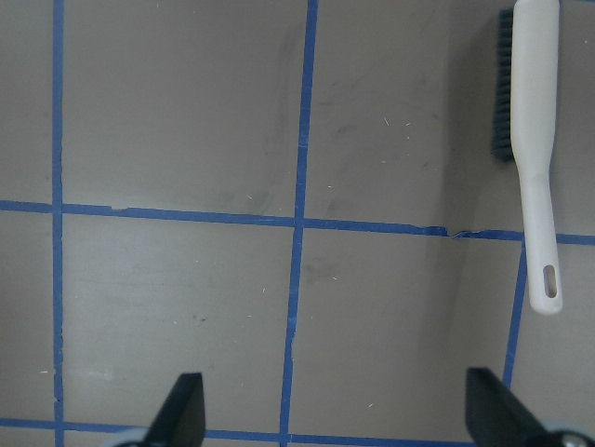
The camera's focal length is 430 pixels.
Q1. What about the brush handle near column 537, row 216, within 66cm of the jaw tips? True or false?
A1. true

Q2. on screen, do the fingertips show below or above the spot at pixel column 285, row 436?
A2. above

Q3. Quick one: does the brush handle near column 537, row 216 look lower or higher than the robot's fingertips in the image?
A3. higher

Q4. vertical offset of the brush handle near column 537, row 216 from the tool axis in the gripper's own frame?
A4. up 4.2cm

